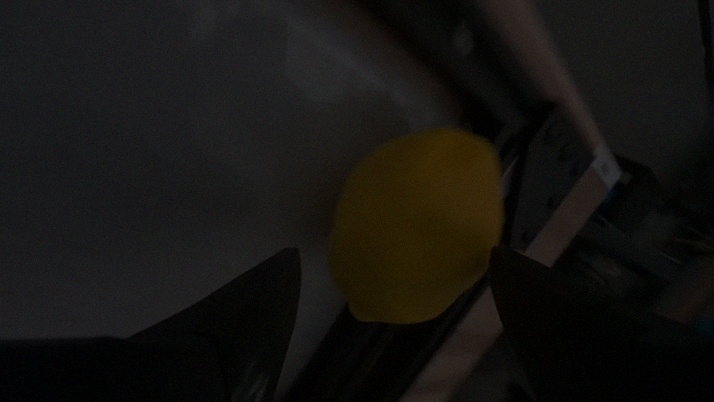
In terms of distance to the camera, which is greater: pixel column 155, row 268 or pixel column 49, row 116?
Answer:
pixel column 155, row 268
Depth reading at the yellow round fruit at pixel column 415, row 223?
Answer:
~4.0 inches
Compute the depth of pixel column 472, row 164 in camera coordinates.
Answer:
~4.2 inches
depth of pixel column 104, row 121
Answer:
~3.5 inches
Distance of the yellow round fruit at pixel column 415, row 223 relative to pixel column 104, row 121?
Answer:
~3.3 inches
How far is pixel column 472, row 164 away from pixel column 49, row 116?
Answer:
~4.3 inches
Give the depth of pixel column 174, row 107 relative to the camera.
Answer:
~3.7 inches
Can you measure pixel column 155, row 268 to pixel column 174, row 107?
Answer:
~2.1 inches
